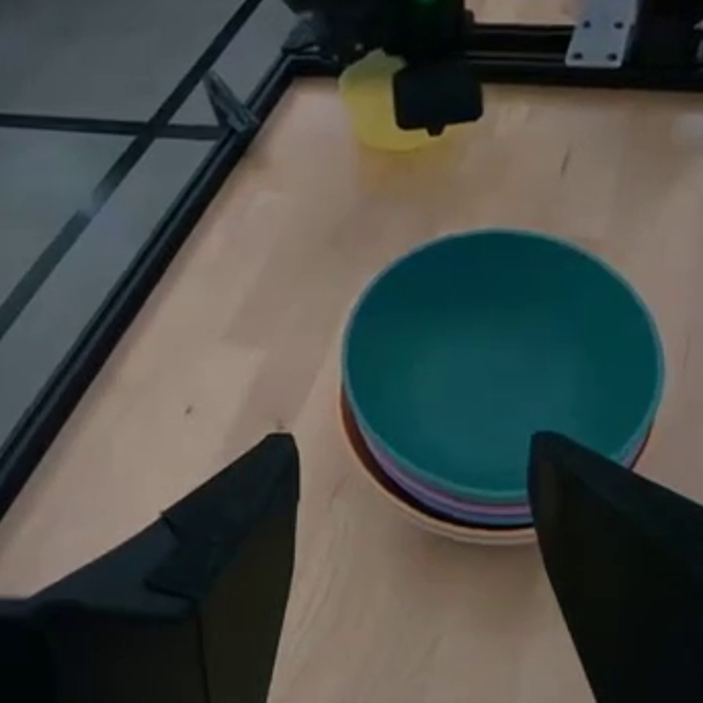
Distance between end-effector fingertips and the teal bowl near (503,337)? Roughly is fine. ~26 centimetres
